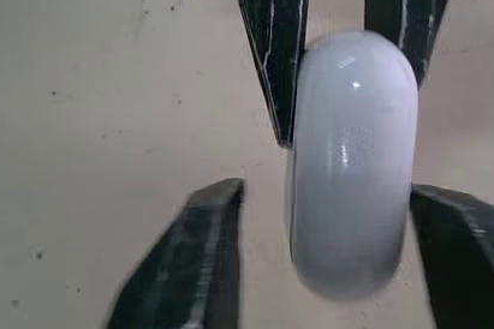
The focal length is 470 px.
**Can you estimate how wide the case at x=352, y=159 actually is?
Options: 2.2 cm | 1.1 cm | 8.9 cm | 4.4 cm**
2.2 cm

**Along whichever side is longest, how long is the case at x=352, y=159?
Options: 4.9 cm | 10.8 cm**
4.9 cm

